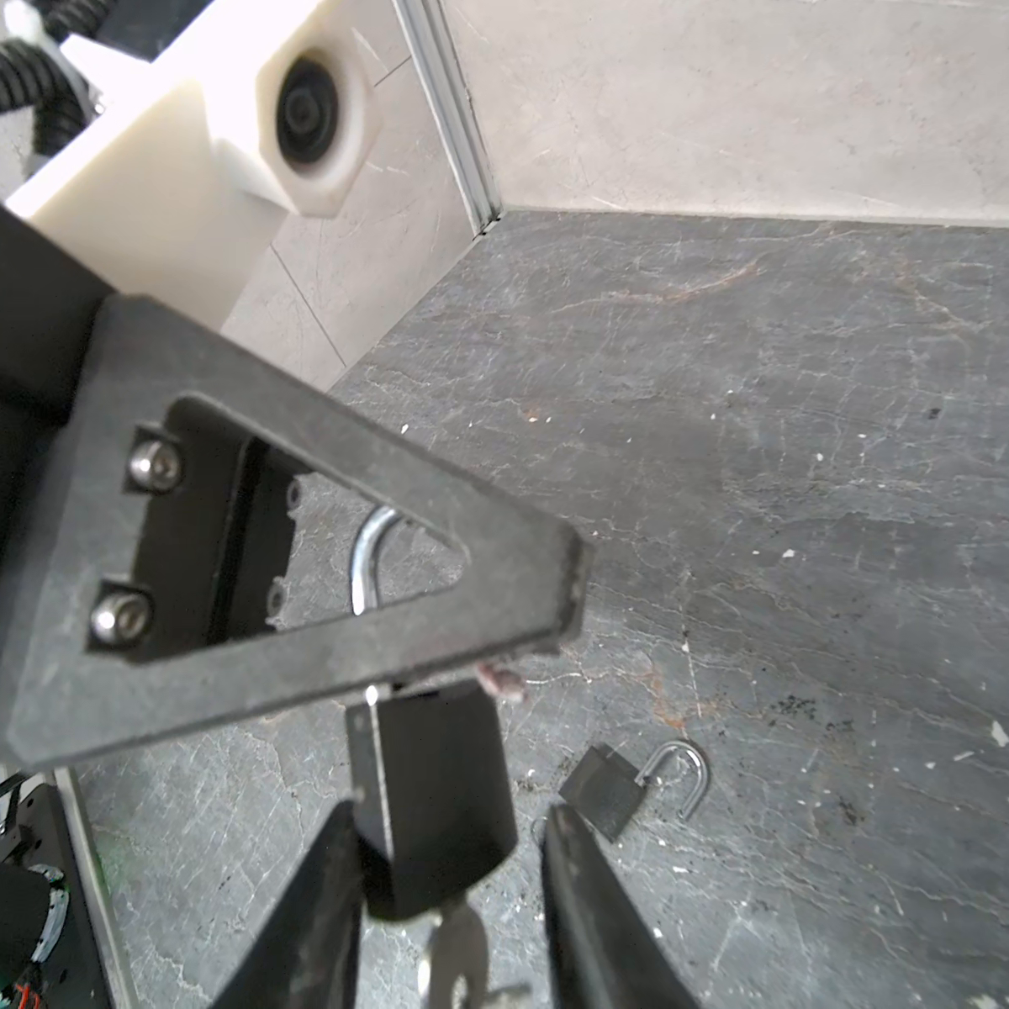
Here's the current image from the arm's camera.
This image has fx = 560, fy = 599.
With the camera turned upside down around its lens axis, which side of the black lock at 433,814 would the padlock at 606,786 be on, left or right?
Answer: Left
If a visual-servo error is the padlock at 606,786's pixel position minus the black lock at 433,814's, does the x part of that error point right or left?
Answer: Right
